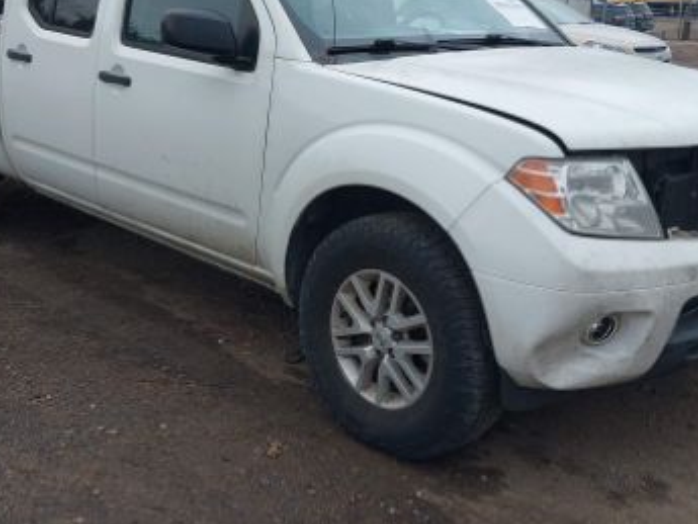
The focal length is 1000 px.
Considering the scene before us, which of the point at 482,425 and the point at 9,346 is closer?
the point at 482,425

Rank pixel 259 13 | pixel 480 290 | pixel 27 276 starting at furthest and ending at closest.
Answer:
pixel 27 276, pixel 259 13, pixel 480 290

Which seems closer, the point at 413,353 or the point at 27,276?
the point at 413,353

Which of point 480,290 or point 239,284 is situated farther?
point 239,284

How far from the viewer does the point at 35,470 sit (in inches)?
134

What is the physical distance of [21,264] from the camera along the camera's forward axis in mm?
5500

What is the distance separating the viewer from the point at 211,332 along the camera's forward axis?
466 cm

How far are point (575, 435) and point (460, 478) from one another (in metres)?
0.61

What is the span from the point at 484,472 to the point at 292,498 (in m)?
0.71

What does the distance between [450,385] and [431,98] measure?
3.10 ft

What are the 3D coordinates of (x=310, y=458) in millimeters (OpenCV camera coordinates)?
(-139, 690, 3584)

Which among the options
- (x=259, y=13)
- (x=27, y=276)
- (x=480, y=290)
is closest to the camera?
(x=480, y=290)

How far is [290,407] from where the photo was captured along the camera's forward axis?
3.96 metres

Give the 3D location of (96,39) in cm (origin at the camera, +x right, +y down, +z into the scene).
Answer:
(-118, -104, 455)

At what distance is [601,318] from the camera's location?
122 inches

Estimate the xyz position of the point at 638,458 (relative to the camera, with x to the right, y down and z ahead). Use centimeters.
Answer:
(105, 71, 376)

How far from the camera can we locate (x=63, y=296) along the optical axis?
5037 millimetres

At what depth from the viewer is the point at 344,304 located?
11.8 ft

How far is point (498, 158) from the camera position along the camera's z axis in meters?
3.09

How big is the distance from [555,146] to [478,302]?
0.55 m

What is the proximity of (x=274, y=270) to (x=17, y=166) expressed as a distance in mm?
2079

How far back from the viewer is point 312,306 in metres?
3.69

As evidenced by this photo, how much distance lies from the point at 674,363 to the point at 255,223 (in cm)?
161
